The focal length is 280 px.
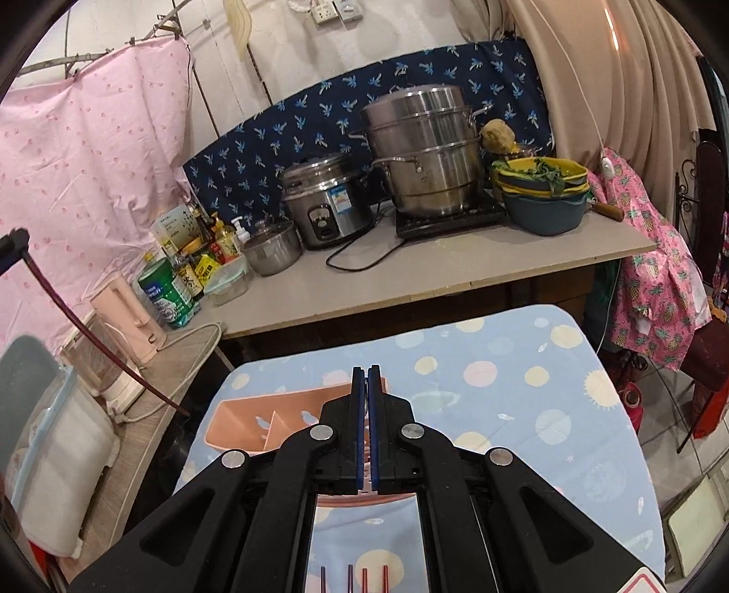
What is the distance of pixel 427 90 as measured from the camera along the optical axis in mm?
468

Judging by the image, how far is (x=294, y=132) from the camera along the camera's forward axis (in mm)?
859

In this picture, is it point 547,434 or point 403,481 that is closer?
point 403,481

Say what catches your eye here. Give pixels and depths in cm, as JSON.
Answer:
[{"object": "steel steamer pot", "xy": [424, 155], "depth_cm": 55.2}, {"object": "blue dotted tablecloth", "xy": [524, 411], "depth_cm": 29.0}, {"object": "pink utensil holder", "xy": [246, 424], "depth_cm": 27.9}, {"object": "small lidded pot", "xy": [274, 247], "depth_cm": 78.2}, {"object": "rice cooker", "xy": [326, 208], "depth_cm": 74.6}, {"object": "counter", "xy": [433, 274], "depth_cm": 54.9}]

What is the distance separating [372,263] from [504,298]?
0.335 meters

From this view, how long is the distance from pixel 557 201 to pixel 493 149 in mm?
291

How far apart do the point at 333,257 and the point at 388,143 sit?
0.339m

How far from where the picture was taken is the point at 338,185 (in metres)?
0.730

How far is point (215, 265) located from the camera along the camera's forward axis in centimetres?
91.1

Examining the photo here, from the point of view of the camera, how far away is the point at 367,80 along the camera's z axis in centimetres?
72.7

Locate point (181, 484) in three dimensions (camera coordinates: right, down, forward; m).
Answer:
(-0.321, 0.308, 0.336)

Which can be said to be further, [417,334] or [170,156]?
[170,156]

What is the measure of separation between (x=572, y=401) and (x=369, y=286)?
43.4 centimetres

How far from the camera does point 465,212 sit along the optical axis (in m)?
0.640

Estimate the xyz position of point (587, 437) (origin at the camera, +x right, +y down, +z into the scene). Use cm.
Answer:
(25.3, 15.0, 22.1)

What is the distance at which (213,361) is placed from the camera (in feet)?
2.095

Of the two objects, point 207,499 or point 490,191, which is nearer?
point 207,499

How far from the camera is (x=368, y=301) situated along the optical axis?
21.32 inches
